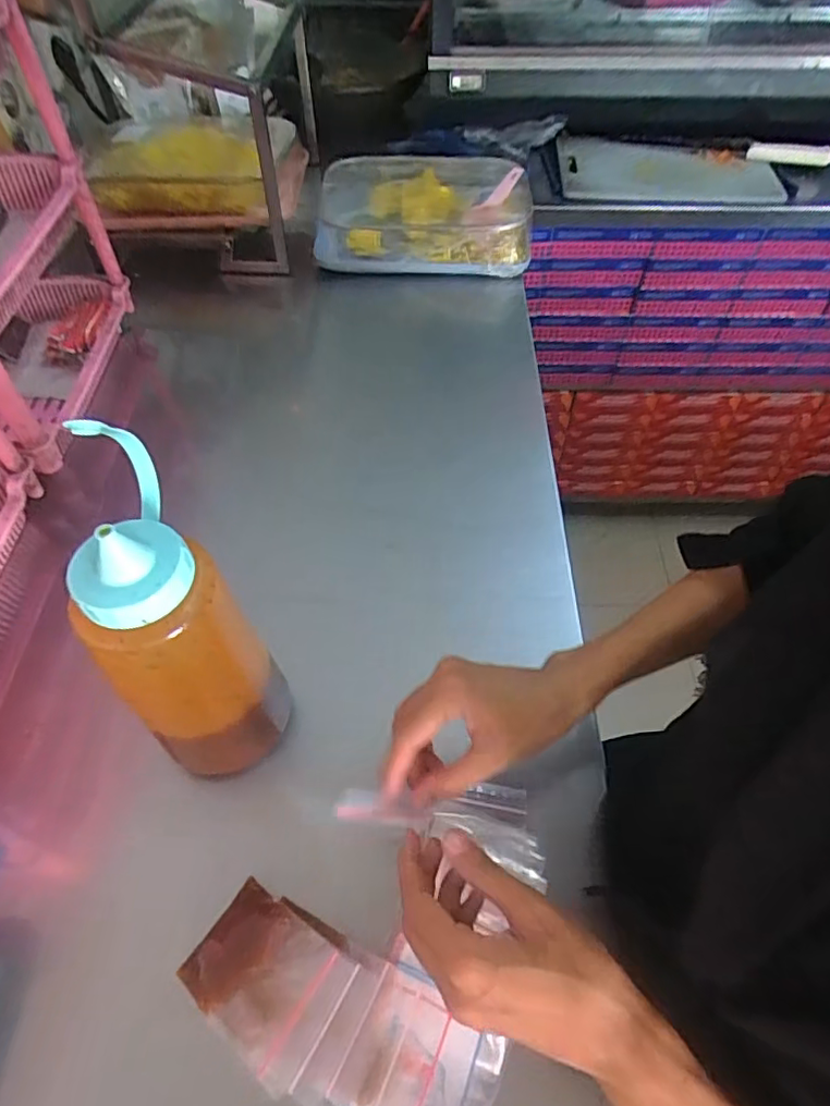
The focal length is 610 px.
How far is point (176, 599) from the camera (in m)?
0.34
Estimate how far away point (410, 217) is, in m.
0.84
